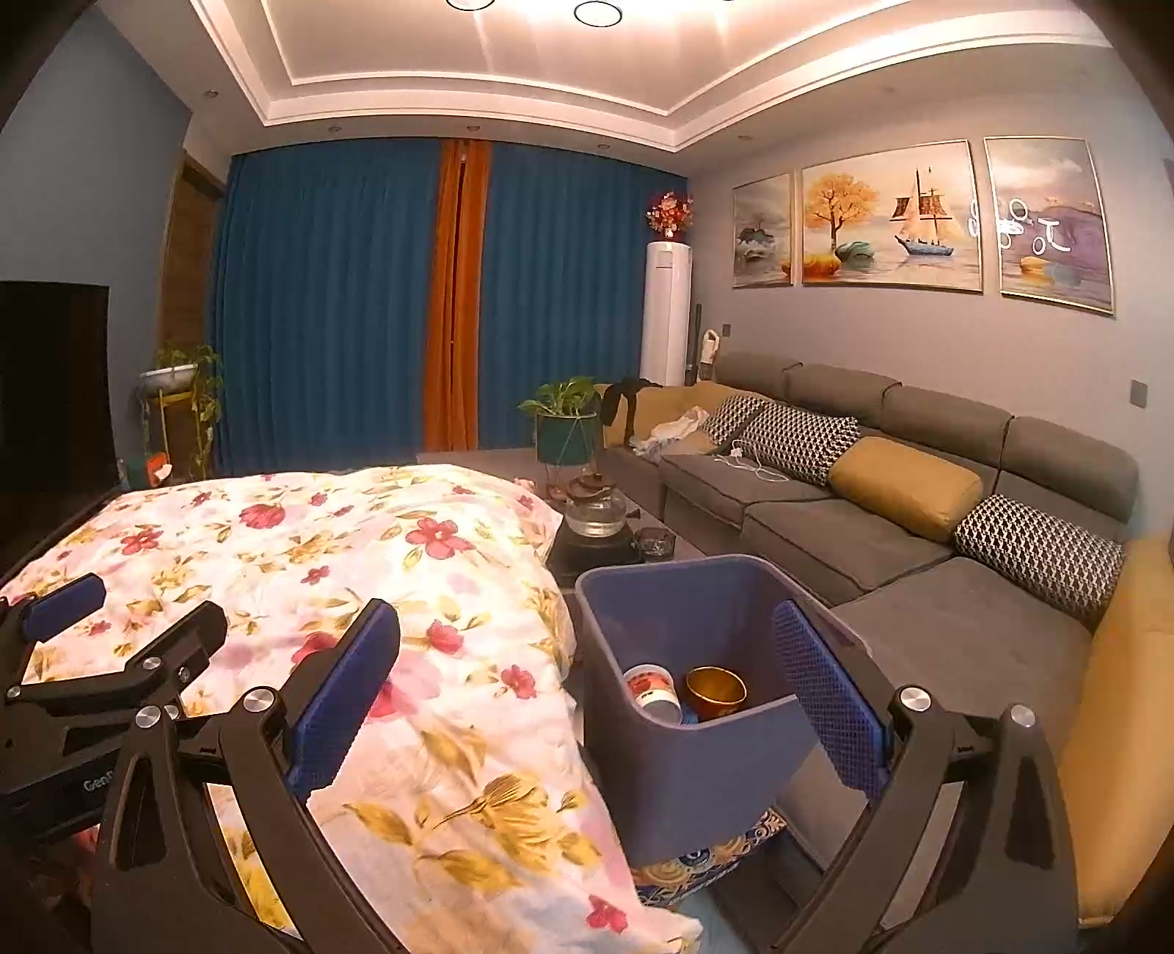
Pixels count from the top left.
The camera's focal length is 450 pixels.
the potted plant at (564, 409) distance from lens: 141.9 centimeters
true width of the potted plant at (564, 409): 19.3 centimeters
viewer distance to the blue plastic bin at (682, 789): 24.8 centimeters
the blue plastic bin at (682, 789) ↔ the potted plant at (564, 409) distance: 125.5 centimeters
